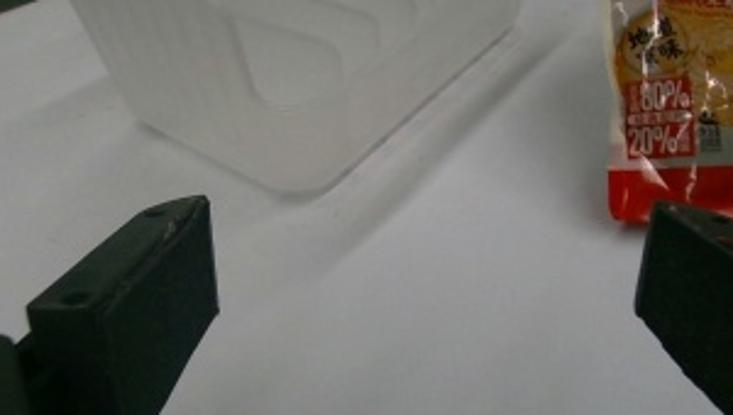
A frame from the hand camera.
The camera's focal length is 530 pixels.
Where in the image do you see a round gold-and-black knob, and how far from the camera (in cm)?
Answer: No round gold-and-black knob in this image.
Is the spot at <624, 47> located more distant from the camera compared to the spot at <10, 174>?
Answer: Nope.
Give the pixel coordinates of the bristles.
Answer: Bristles not visible.
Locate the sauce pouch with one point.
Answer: <697, 62>
